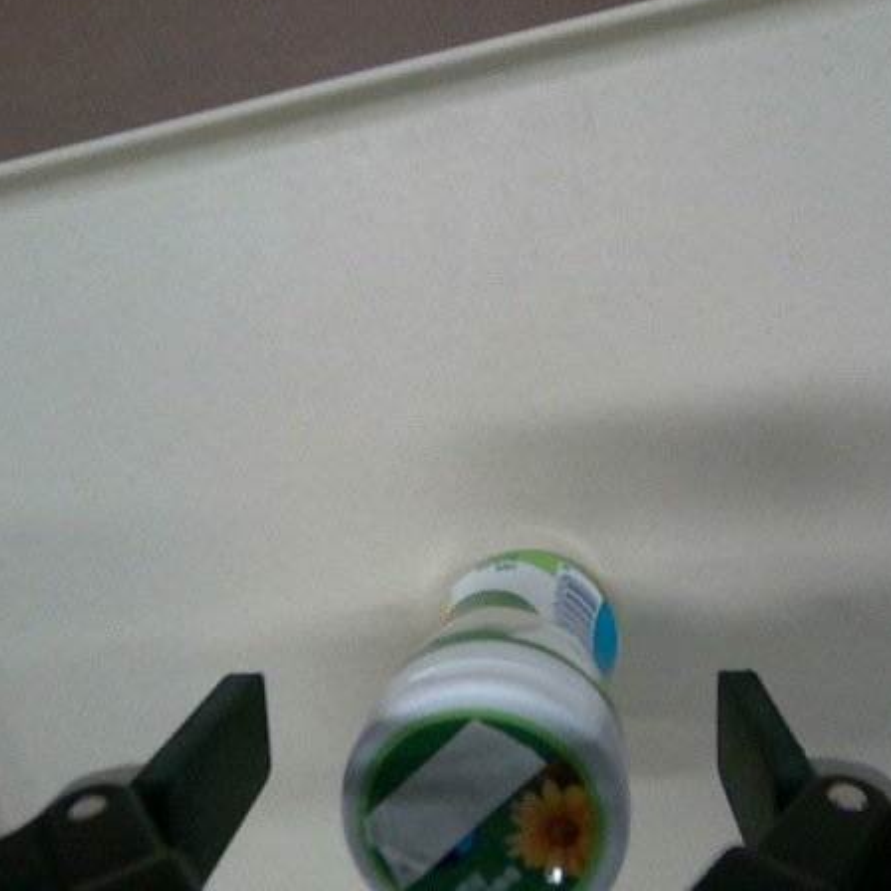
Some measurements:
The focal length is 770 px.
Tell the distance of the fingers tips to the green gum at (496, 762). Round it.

1 in

